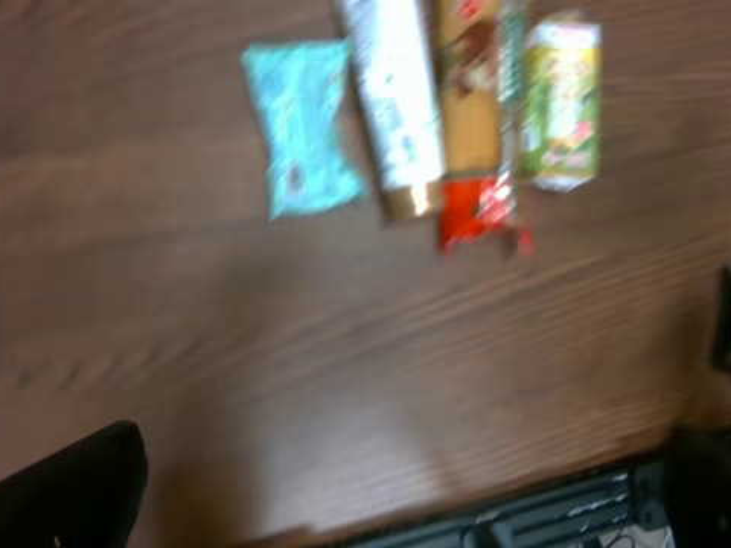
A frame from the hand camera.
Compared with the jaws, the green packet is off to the right.
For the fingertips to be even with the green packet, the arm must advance thirty-six centimetres.
